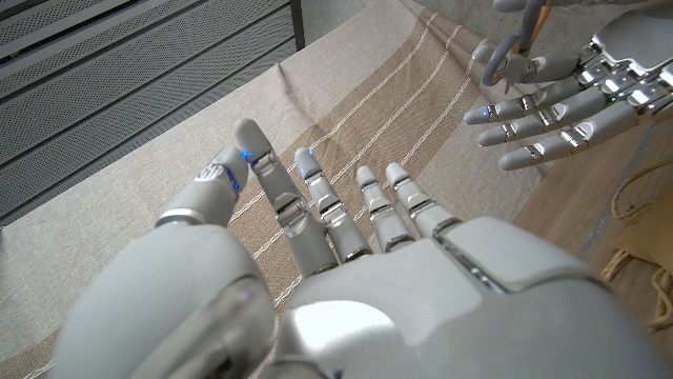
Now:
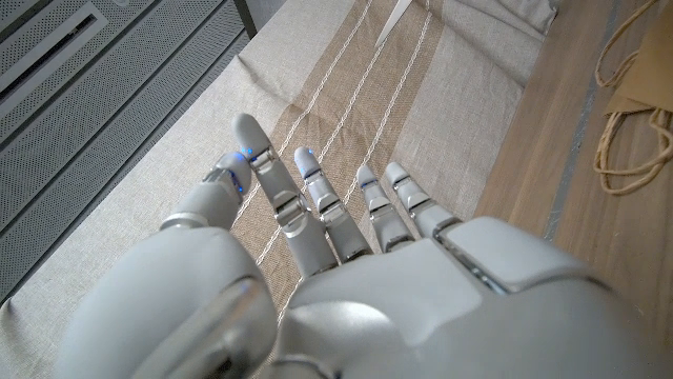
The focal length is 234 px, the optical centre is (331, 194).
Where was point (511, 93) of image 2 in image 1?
[530, 178]
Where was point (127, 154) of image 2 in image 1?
[153, 118]
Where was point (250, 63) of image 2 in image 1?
[288, 75]
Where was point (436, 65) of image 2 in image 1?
[463, 129]
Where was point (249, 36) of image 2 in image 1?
[296, 46]
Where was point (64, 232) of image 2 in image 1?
[74, 173]
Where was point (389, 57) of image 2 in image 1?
[420, 108]
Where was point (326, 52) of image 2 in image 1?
[361, 85]
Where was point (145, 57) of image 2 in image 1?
[195, 37]
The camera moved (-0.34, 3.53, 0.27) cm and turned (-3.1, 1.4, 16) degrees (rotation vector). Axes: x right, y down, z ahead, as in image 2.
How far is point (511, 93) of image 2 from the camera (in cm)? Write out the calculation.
In image 1: (530, 178)
Lens distortion: small, but non-square pixels can throw off triangulation
Estimated depth: about 65.6 cm
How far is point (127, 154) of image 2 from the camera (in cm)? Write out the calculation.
In image 1: (153, 118)
Lens distortion: small
With the camera's turn undone = (153, 118) rotated by (3.1, -1.4, -16) degrees = (125, 157)
Shift in y = 157 - 154 = 3 px, too small to triangulate
Estimated depth: about 126.2 cm
